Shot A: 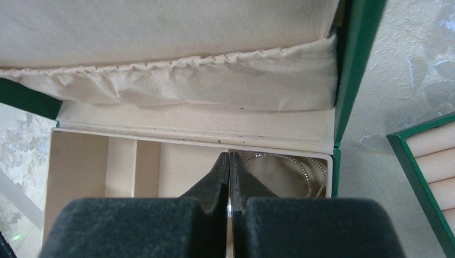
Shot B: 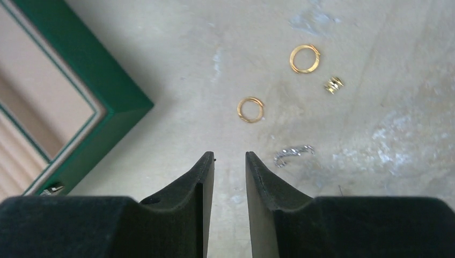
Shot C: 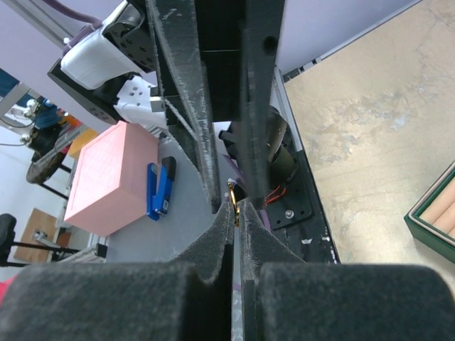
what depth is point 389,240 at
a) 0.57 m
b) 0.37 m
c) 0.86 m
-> b
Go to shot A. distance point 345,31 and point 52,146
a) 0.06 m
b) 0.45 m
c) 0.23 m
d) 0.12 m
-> c
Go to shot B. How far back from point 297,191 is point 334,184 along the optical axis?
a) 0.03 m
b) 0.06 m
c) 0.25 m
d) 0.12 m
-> d
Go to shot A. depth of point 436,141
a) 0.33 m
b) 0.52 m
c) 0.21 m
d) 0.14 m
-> d
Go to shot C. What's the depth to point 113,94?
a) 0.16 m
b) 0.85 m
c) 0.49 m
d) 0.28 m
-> c
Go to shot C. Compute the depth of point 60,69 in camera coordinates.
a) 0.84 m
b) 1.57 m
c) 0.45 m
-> c
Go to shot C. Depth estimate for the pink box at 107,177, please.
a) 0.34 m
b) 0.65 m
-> b
